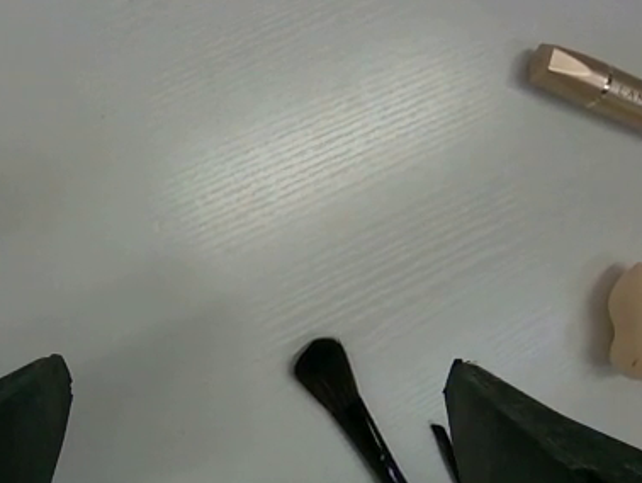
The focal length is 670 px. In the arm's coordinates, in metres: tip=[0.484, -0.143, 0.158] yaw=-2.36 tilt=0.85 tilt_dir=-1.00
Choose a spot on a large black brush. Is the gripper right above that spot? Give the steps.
Large black brush: at (323, 369)
Where the gripper would land: (194, 318)
Offset right in the picture ≈ 0.057 m
Offset up in the picture ≈ -0.024 m
Picture right, in the arm's axes = (cos(yaw), sin(yaw)) = (cos(-2.36), sin(-2.36)) = (-0.710, -0.704)
Picture up, in the arm's axes = (-sin(yaw), cos(yaw)) = (0.704, -0.710)
Move = offset right · picture right + offset up · picture up = 0.057 · (-0.710, -0.704) + (-0.024) · (0.704, -0.710) = (-0.057, -0.023) m
New position = tip + move = (0.484, -0.143) + (-0.057, -0.023) = (0.427, -0.166) m
Distance to move = √((-0.057)² + (-0.023)²) = 0.061 m
Lined up (within 0.02 m)? 0.061 ≥ 0.02, so no
